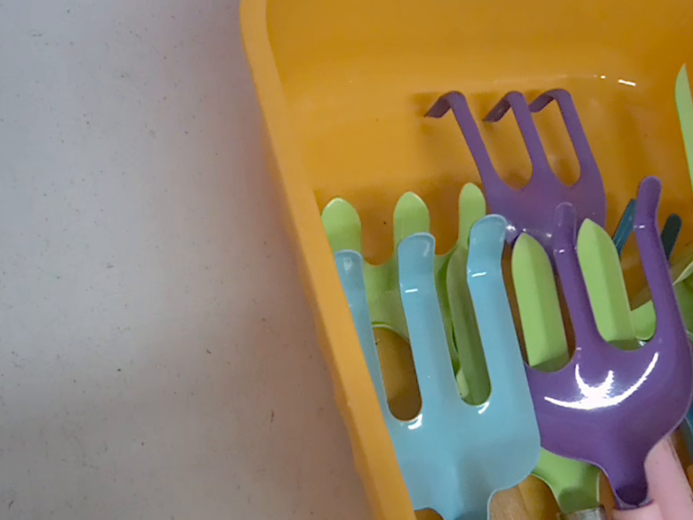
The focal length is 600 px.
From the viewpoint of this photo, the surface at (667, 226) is 26.8 cm away.
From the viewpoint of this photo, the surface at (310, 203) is 16.9 cm away.
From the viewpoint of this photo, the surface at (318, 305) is 15.8 cm away.
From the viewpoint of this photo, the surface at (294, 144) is 17.5 cm away.
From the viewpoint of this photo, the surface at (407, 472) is 19.5 cm away.
